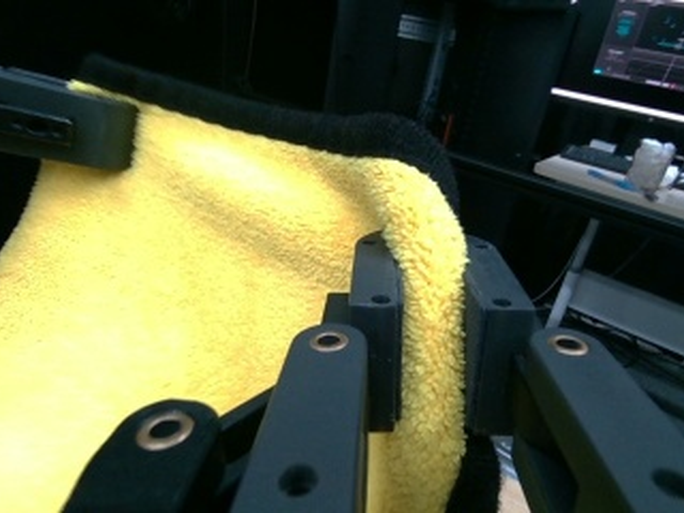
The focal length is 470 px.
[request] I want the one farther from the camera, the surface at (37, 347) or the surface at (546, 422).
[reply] The surface at (37, 347)
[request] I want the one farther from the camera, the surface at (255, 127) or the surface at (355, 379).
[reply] The surface at (255, 127)
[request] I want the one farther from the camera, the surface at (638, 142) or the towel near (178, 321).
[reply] The surface at (638, 142)
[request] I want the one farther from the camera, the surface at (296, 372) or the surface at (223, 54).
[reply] The surface at (223, 54)
